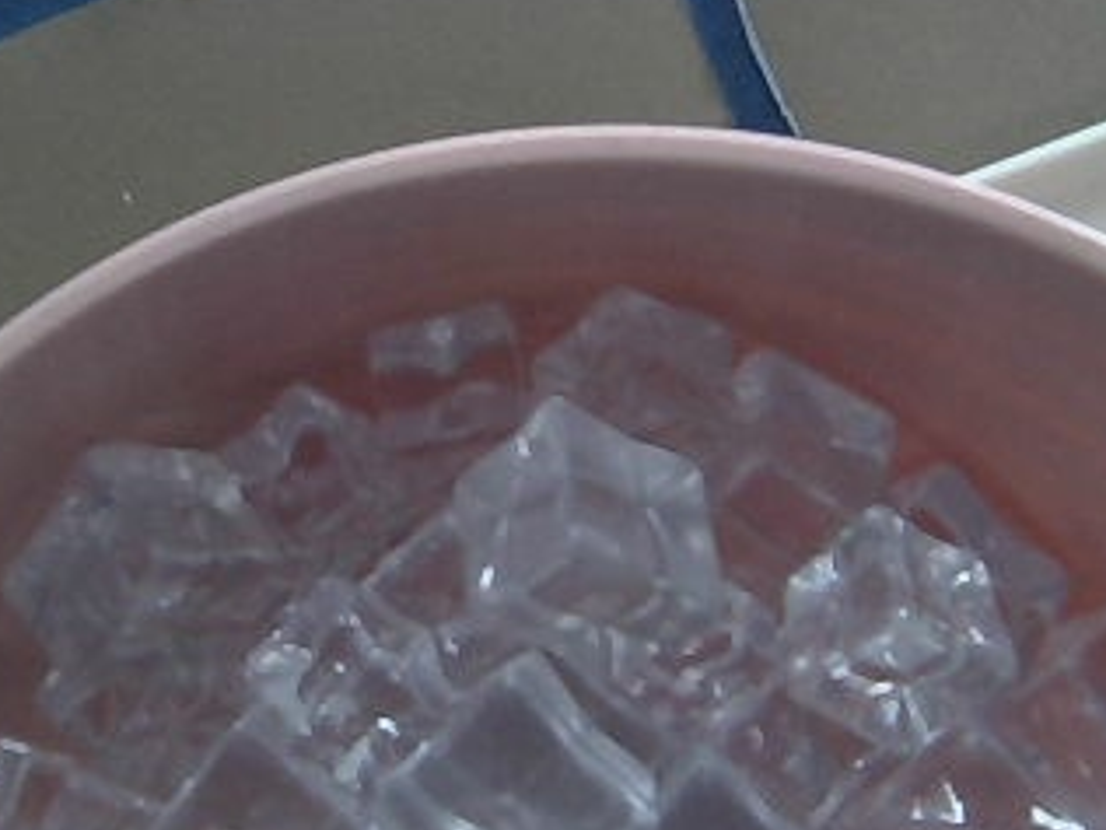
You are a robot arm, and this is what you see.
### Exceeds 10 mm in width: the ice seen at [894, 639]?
Yes

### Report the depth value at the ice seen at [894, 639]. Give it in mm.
187

